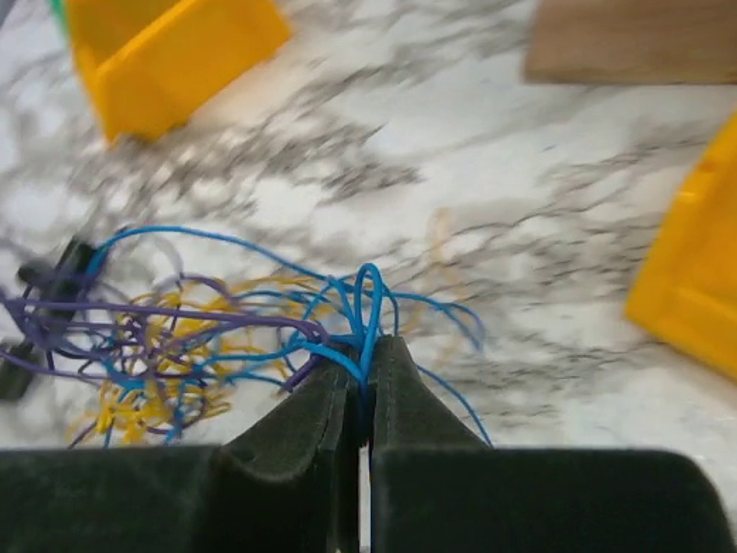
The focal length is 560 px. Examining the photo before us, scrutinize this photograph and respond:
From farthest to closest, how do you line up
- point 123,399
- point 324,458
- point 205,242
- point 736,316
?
point 205,242 > point 123,399 > point 736,316 > point 324,458

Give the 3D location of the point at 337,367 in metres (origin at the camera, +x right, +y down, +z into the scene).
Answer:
(-0.006, 0.019, 0.116)

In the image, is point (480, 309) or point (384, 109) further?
point (384, 109)

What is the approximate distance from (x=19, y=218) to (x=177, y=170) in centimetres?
16.5

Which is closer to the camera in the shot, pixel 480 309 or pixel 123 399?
pixel 480 309

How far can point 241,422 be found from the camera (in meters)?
0.335

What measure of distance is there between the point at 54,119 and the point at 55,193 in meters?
0.093

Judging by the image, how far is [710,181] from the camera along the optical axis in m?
0.212

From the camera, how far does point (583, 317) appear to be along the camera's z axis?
0.285 m

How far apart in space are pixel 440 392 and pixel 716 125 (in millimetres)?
213

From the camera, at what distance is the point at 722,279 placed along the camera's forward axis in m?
0.266

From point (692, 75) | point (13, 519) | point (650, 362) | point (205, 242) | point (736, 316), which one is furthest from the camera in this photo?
point (205, 242)

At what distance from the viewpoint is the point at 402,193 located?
35.7 cm

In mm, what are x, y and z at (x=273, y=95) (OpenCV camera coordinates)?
(-74, -141, 436)

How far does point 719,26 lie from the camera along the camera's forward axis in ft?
1.010

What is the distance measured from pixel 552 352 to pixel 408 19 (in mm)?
277

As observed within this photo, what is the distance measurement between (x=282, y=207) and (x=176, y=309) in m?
0.099

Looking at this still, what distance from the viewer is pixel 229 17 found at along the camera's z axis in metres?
0.414

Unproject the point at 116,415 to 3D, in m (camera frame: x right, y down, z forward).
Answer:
(-0.165, 0.091, 0.370)

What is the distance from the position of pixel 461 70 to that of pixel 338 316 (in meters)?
0.190

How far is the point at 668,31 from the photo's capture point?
0.319 m

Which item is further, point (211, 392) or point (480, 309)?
point (211, 392)

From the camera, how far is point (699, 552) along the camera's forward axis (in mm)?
29
